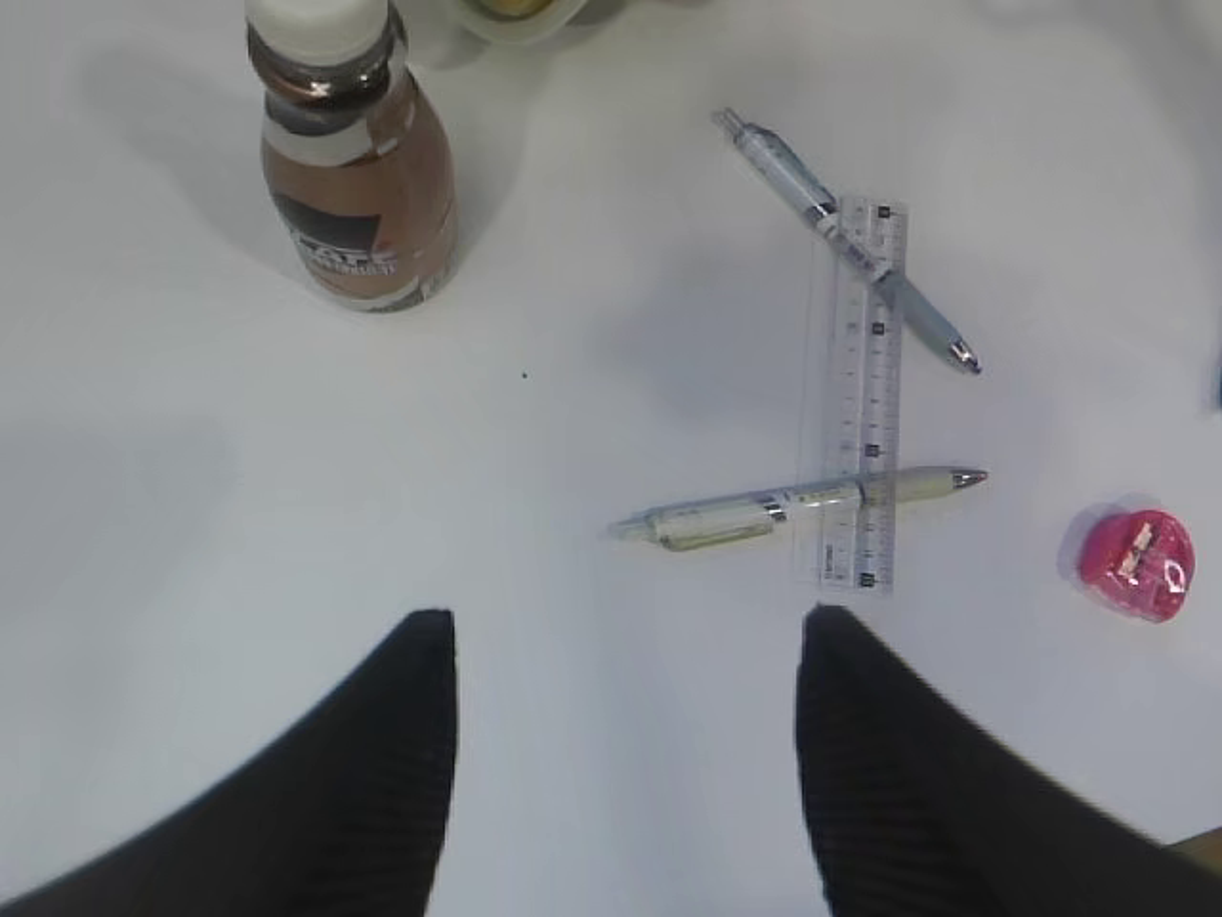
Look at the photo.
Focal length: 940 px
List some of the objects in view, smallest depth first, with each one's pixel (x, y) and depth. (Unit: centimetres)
1. brown glass bottle: [358, 161]; 25.6 cm
2. pen: [680, 528]; 35.2 cm
3. clear plastic ruler: [856, 547]; 36.4 cm
4. red bottle cap: [1142, 564]; 36.7 cm
5. pen: [764, 149]; 38.9 cm

